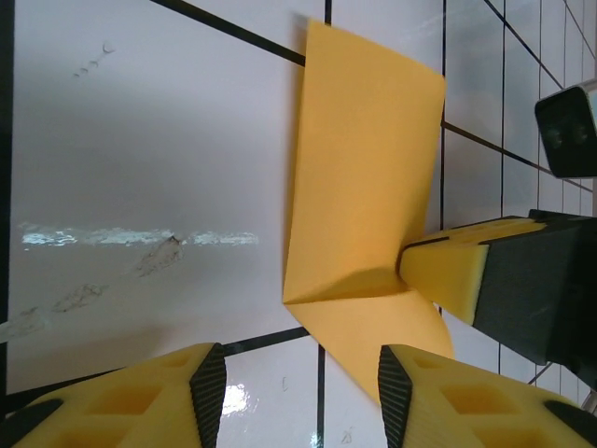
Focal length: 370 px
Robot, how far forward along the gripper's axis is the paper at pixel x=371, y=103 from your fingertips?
Around 9.3 centimeters
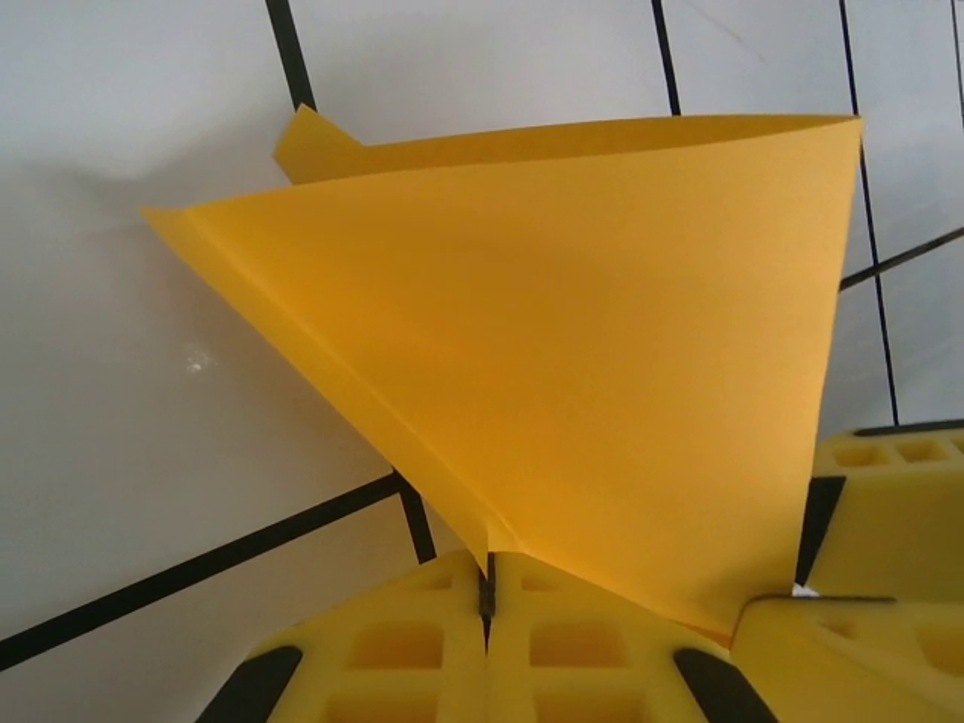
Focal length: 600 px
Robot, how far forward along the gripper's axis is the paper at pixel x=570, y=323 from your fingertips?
Around 0.9 centimeters
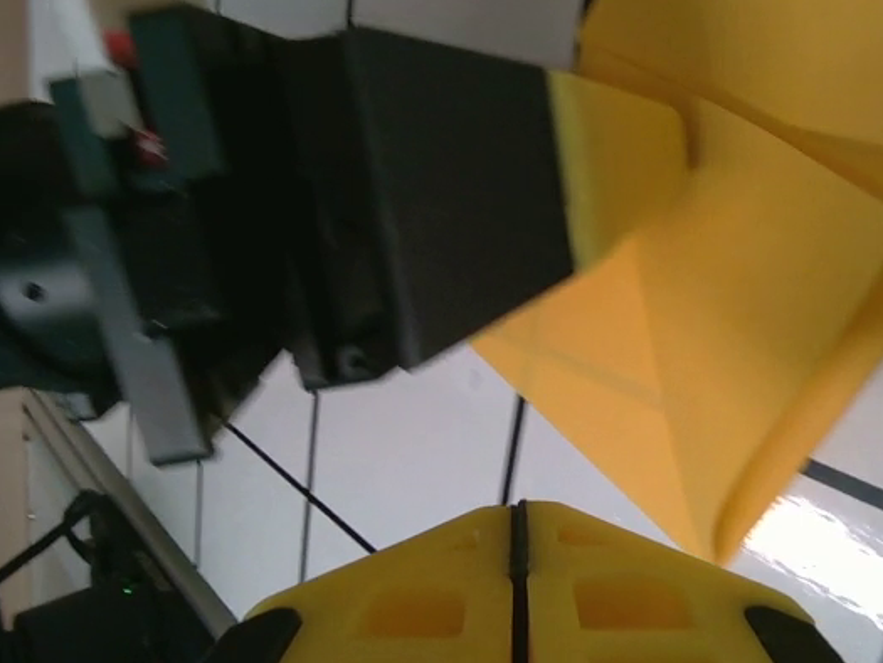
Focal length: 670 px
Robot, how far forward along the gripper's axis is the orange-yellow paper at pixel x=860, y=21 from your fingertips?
Around 6.3 centimeters
